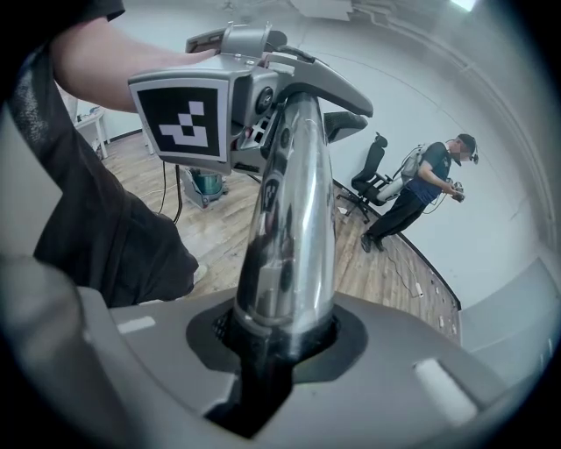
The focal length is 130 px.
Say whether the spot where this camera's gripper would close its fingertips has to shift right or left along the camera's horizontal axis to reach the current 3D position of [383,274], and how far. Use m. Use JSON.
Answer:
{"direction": "right", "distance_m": 1.239}

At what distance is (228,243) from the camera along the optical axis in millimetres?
992

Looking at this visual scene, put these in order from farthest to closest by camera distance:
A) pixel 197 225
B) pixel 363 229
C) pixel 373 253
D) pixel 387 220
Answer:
pixel 363 229 > pixel 373 253 > pixel 387 220 > pixel 197 225

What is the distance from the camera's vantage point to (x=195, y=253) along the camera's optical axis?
84.8 cm

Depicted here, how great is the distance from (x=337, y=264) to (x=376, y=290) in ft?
1.779

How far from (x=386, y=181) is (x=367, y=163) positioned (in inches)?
14.50

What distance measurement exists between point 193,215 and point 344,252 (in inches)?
59.61

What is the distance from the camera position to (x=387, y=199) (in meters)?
1.363

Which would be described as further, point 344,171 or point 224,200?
point 344,171

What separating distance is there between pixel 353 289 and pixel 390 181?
5.340 ft

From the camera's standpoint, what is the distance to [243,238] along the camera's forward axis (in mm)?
1059

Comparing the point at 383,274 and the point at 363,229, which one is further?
the point at 363,229

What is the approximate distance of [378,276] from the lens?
1223mm

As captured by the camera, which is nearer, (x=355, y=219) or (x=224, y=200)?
(x=224, y=200)

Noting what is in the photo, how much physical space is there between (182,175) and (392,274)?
246.9 centimetres

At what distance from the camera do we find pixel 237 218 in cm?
117.4

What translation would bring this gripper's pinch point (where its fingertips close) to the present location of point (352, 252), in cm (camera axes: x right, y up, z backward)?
(83.2, -30.4, -124.5)

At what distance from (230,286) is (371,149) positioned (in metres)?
2.075

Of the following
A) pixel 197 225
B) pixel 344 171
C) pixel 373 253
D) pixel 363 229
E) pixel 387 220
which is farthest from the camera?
pixel 344 171

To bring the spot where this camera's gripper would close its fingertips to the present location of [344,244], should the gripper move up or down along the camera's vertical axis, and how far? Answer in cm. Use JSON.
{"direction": "down", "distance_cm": 21.8}

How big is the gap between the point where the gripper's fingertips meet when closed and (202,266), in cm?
91.2

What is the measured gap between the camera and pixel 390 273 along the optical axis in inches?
51.70

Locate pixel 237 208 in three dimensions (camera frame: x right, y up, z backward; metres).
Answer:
(-0.406, 0.116, -1.250)

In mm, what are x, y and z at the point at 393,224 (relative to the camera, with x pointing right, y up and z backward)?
(1248, -42, -1189)

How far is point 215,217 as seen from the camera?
1.104 meters

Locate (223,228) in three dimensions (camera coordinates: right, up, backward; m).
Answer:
(-0.467, -0.069, -1.059)

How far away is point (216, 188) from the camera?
1139mm
